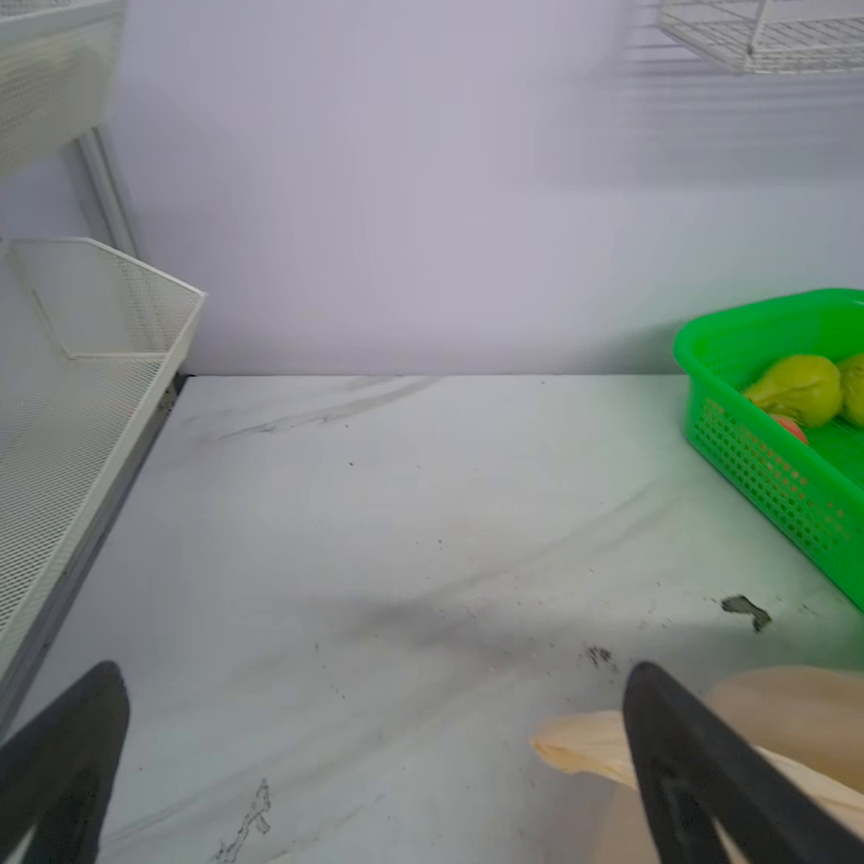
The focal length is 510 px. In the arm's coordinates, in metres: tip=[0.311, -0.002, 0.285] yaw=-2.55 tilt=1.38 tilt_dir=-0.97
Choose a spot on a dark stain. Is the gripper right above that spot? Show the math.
Dark stain: at (733, 604)
Going straight down, the gripper lands: below the image
Gap right in the image ≈ 0.259 m
Gap up in the image ≈ 0.170 m
Image right, in the arm's axes = (cos(yaw), sin(yaw)) = (cos(-2.55), sin(-2.55)) = (-0.830, -0.558)
Image up, in the arm's axes = (-sin(yaw), cos(yaw)) = (0.558, -0.830)
Move = gap right × image right + gap up × image up = 0.259 × (-0.830, -0.558) + 0.170 × (0.558, -0.830) = (-0.120, -0.286) m
Goal = tip + move = (0.311, -0.002) + (-0.120, -0.286) = (0.191, -0.288) m
Length of the move = √((-0.120)² + (-0.286)²) = 0.310 m
Lined up (within 0.02 m)? 0.310 ≥ 0.02, so no
